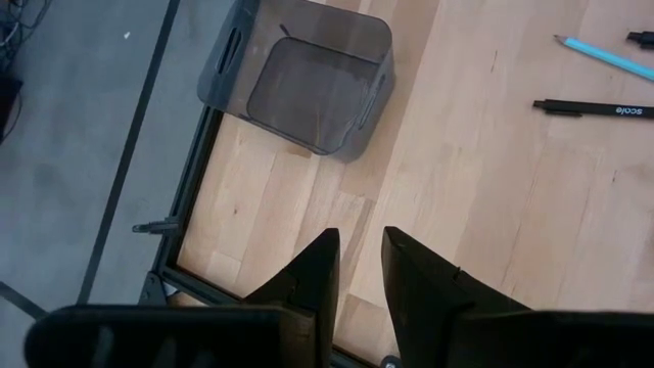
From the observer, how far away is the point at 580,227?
0.972 feet

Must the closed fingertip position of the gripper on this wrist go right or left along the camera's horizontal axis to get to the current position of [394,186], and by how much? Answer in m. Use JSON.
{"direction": "right", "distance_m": 0.061}

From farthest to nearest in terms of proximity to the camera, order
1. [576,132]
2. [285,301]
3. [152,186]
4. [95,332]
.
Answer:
[152,186] > [576,132] > [285,301] > [95,332]

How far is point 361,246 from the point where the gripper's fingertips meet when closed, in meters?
0.260

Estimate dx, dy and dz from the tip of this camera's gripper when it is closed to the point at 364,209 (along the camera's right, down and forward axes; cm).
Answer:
(2.8, 0.5, 25.9)

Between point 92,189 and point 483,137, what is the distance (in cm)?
196.4

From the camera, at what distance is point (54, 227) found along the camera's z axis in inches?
70.51

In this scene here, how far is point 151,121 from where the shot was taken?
1.614 metres

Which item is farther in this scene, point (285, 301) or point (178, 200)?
point (178, 200)

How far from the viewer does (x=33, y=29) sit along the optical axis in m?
2.063

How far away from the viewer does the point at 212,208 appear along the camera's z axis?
438mm

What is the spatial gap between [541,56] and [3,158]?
2805 millimetres

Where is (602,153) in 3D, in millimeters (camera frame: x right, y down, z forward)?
(248, -30, 297)

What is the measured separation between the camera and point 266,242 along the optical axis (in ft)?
1.329

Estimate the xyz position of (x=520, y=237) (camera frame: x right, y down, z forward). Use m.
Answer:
(0.182, 0.048, 0.312)

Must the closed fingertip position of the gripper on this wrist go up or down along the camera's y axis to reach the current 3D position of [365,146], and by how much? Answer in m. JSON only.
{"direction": "up", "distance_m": 0.064}

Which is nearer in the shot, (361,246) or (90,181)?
(361,246)

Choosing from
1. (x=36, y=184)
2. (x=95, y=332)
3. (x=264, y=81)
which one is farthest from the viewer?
(x=36, y=184)

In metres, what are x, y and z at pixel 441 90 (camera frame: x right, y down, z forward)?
(0.121, -0.104, 0.354)

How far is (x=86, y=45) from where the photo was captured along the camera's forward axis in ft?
6.124

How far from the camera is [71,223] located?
5.737ft

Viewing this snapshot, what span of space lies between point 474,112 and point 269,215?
259 millimetres

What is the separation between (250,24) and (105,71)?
1779 mm

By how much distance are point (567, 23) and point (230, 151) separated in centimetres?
40.0

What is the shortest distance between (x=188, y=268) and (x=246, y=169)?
0.509ft

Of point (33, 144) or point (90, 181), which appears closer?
point (90, 181)

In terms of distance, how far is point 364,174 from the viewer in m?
0.373
